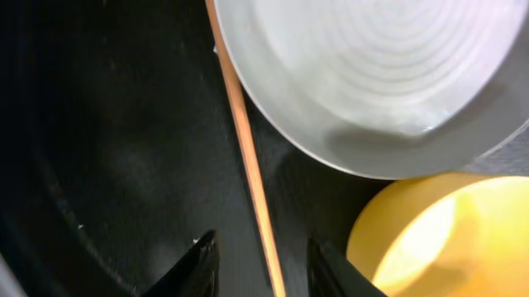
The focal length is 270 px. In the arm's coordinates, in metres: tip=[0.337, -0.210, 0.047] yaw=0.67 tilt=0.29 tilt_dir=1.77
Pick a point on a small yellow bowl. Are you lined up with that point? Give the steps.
Small yellow bowl: pixel (438, 244)
Spot straight below the gripper: (250, 191)
Gap right in the picture ≈ 0.125 m
Gap up in the picture ≈ -0.043 m
Picture right, in the arm's axes = (cos(yaw), sin(yaw)) = (cos(0.67), sin(0.67)) = (0.784, 0.621)
Picture up, in the arm's axes = (-sin(yaw), cos(yaw)) = (-0.621, 0.784)
Move = gap right × picture right + gap up × picture up = 0.125 × (0.784, 0.621) + (-0.043) × (-0.621, 0.784) = (0.125, 0.044) m
Target = tip + move = (0.337, -0.210) + (0.125, 0.044) = (0.462, -0.166) m
Distance to move = √(0.125² + 0.044²) = 0.133 m
Lined up (within 0.02 m)? 0.133 ≥ 0.02, so no
